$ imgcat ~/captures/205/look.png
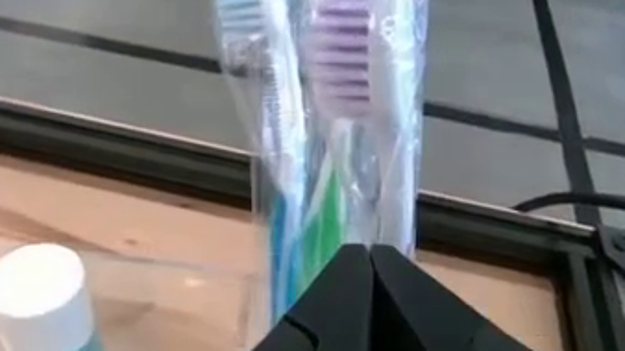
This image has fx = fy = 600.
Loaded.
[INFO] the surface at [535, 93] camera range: 7 ft
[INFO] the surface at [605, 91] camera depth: 7 ft
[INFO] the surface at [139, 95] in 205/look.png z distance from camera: 6 ft
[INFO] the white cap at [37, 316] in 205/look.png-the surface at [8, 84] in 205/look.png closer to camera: The white cap at [37, 316] in 205/look.png
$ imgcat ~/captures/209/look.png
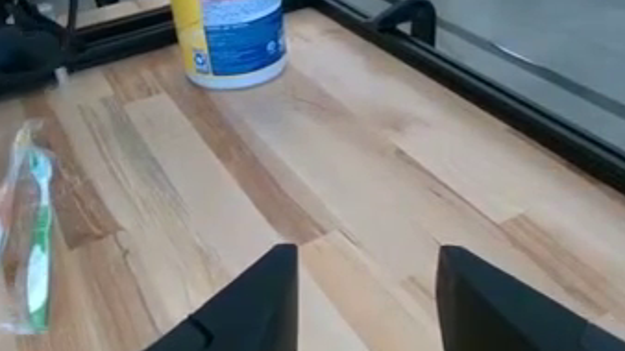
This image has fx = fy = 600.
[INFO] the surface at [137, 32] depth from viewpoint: 2 ft
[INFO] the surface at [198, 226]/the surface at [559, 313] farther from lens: The surface at [198, 226]
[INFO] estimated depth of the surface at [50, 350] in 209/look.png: 1 ft
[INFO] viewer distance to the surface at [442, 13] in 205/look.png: 8 ft
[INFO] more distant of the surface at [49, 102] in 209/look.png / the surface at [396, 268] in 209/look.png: The surface at [49, 102] in 209/look.png
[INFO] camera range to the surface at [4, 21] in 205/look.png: 7 ft
